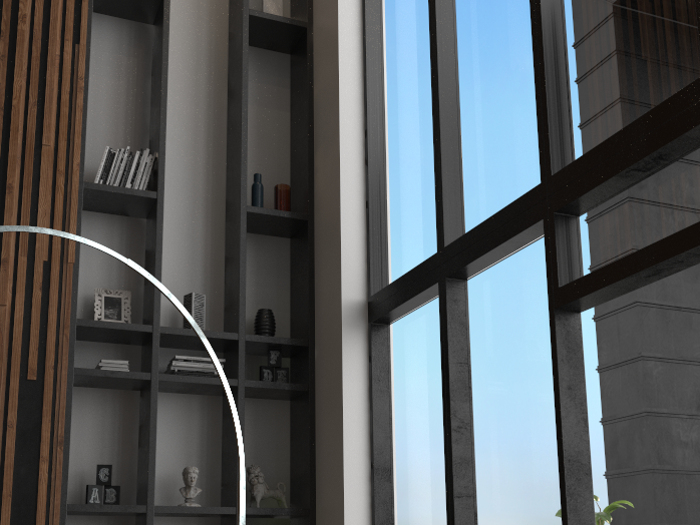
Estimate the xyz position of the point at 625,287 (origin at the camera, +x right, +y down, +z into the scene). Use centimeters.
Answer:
(98, 9, 320)

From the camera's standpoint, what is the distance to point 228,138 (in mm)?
5900

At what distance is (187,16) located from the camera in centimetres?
611

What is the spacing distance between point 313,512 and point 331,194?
190 centimetres

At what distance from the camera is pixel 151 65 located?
5885 mm

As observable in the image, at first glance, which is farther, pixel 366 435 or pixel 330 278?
pixel 330 278

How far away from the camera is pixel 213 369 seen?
5.12 m

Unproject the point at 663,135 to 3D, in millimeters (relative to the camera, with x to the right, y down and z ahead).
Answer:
(1039, -413, 3045)

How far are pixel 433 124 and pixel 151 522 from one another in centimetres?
258

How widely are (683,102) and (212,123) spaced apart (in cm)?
357

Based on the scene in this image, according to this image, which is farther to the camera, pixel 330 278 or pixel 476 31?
pixel 330 278

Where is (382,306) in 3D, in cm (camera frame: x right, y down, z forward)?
(18, 24, 491)

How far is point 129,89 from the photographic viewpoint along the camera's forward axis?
576 cm

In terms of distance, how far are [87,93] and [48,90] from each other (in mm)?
312

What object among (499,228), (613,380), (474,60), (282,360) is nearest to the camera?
(499,228)

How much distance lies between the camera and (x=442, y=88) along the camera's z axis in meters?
4.63

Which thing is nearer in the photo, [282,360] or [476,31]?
[476,31]

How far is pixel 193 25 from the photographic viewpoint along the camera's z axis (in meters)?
6.11

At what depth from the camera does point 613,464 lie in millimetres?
6657

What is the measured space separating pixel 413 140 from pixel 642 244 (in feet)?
6.79

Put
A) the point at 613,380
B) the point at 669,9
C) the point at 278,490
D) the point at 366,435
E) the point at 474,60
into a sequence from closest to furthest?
1. the point at 669,9
2. the point at 474,60
3. the point at 366,435
4. the point at 278,490
5. the point at 613,380

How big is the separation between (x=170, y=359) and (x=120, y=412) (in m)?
0.45

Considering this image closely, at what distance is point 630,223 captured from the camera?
329 cm
